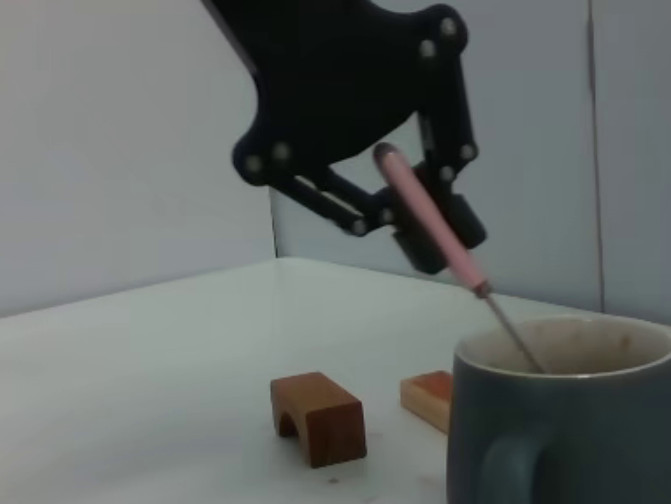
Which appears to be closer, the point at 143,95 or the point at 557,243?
the point at 557,243

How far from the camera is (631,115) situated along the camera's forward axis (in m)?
0.696

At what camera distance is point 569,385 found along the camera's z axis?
0.348 m

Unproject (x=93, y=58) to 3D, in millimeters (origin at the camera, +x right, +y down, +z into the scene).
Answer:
(-213, -170, 938)

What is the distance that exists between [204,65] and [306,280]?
226mm

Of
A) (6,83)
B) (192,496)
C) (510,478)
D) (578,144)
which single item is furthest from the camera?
(6,83)

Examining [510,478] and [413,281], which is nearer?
[510,478]

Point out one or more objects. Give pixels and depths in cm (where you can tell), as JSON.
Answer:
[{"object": "grey cup", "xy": [578, 464], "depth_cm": 35.1}, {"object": "notched block", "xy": [317, 418], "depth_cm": 51.3}, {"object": "pink spoon", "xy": [429, 213]}]

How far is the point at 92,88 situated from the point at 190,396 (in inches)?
15.47

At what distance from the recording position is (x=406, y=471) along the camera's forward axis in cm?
50.6

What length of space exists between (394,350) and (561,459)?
358mm

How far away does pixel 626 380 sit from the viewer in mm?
348

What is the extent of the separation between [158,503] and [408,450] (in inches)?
4.97

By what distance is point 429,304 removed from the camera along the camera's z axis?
825mm

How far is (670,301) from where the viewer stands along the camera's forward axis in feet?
2.302

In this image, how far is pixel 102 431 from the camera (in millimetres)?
601

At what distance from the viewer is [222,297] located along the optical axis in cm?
91.9

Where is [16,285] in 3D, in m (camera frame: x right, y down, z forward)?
(-0.279, 0.029, 0.926)
